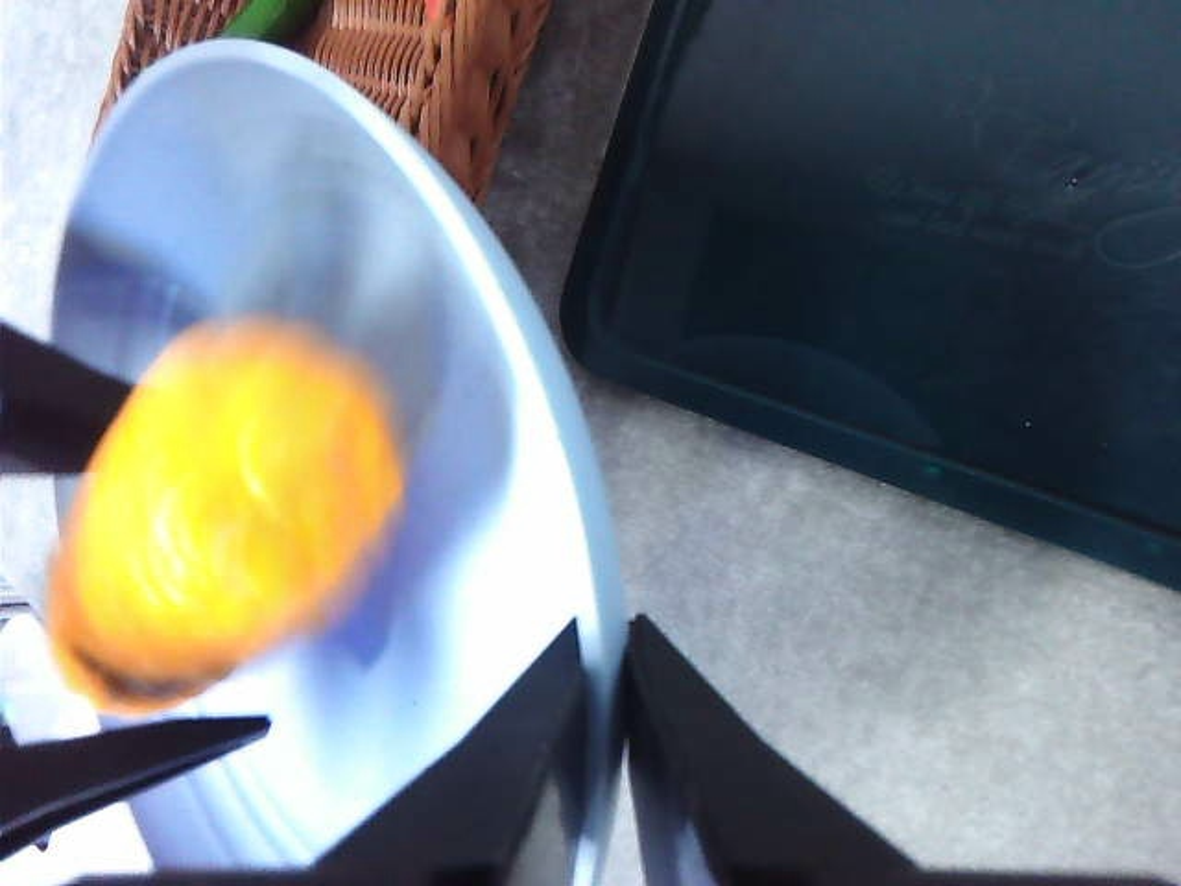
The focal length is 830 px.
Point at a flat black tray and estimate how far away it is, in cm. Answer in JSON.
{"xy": [925, 240], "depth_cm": 21.4}
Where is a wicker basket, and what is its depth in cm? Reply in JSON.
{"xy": [427, 54], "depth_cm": 24.1}
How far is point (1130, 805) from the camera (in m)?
0.182
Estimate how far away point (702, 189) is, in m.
0.253
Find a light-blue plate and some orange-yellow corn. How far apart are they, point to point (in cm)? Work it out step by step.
Light-blue plate: at (369, 240), depth: about 15.2 cm
Orange-yellow corn: at (233, 499), depth: about 14.6 cm
Gap across the image: about 5.2 cm
Depth gap = 15.2 - 14.6 = 0.6 cm
Distance = sqrt(gap across the image^2 + depth gap^2) = sqrt(5.2^2 + 0.6^2) = 5.2 cm
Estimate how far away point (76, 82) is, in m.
0.505
